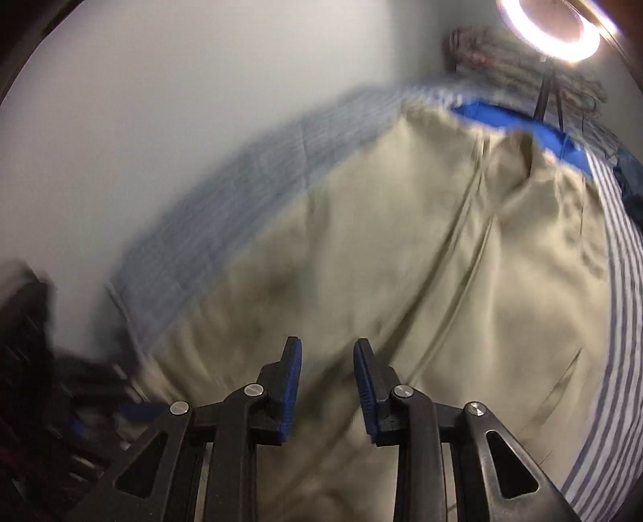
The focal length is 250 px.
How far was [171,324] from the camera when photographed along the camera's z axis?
18.5cm

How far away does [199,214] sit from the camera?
25.8cm

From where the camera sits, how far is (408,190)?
178mm

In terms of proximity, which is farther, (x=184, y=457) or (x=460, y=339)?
(x=460, y=339)

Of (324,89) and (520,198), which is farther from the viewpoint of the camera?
(324,89)

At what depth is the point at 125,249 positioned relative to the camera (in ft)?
0.868

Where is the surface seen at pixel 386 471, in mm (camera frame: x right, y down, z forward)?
(33, 107, 98)

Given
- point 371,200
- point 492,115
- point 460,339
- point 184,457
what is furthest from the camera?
point 492,115

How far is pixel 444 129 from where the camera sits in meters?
0.217

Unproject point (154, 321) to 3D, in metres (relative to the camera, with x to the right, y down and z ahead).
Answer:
(-0.164, 0.046, 0.195)

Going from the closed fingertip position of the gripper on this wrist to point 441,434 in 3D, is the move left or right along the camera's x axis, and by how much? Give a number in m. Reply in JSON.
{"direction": "right", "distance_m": 0.036}

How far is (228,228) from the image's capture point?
0.759 ft

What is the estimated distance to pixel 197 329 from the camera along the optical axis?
0.172 metres

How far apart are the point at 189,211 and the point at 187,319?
156mm

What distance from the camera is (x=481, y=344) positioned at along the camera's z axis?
0.122m

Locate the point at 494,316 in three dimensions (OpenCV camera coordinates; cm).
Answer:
(10.8, 2.7, 12.7)

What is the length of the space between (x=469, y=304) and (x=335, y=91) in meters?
0.477

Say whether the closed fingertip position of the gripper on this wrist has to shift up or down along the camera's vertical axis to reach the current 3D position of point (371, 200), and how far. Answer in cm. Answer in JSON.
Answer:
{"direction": "up", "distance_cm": 9.2}

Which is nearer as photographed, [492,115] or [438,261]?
[438,261]

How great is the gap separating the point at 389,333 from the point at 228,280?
130 mm

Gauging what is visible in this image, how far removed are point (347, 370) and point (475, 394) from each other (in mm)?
78

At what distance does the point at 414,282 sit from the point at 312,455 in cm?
12.3

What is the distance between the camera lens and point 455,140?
0.208m

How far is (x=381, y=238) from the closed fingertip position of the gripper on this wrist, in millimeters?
80

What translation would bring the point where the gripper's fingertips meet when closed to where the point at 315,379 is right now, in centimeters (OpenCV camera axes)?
(-0.6, 2.5, 0.5)

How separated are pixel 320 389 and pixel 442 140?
0.258 metres

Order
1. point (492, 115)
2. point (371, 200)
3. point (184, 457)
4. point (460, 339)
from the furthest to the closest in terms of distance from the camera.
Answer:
point (492, 115) > point (371, 200) > point (460, 339) > point (184, 457)
